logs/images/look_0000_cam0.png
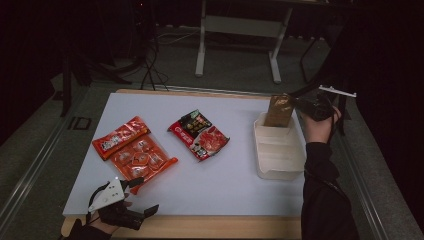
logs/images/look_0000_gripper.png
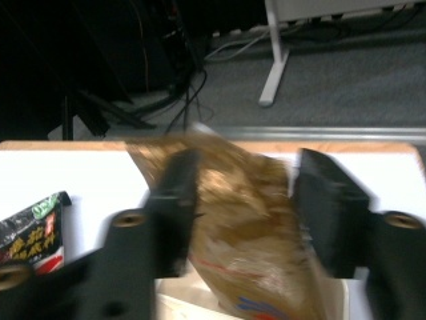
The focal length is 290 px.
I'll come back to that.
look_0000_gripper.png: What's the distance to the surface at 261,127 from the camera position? 4.4 feet.
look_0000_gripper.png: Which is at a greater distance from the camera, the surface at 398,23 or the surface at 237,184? The surface at 398,23.
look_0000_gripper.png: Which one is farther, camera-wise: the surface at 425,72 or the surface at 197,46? The surface at 197,46.
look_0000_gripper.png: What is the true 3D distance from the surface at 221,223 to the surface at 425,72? 5.2 feet.
